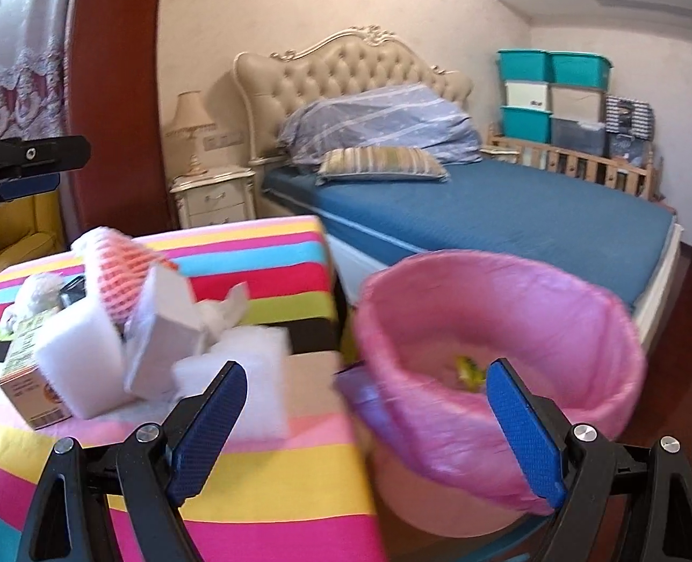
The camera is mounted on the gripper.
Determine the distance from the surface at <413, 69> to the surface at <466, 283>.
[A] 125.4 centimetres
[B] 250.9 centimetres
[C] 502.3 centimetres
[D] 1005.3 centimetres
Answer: B
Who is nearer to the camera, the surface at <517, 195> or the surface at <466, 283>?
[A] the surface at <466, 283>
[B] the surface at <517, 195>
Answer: A
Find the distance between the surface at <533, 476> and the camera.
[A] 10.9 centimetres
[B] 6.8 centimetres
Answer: B
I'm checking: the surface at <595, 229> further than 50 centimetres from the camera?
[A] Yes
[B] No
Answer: A
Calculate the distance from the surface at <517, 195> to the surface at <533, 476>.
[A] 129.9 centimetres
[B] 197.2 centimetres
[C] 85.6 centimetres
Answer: A
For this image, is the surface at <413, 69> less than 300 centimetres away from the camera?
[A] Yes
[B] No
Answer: A
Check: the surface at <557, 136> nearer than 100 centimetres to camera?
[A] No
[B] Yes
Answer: A
